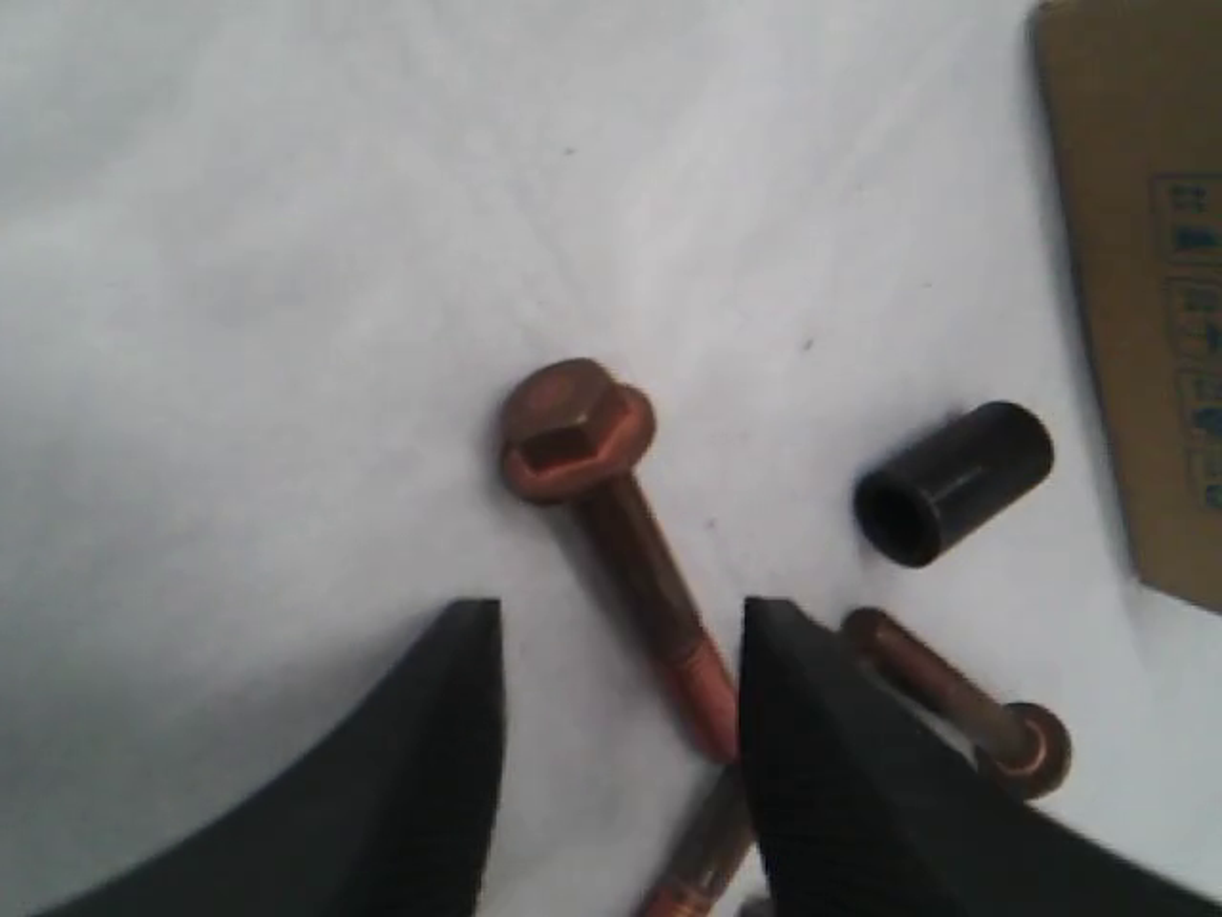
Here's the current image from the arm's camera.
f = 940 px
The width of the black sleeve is 0.6 inches.
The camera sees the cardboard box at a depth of 6.4 inches.
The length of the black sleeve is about 1.4 inches.
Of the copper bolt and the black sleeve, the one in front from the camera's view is the copper bolt.
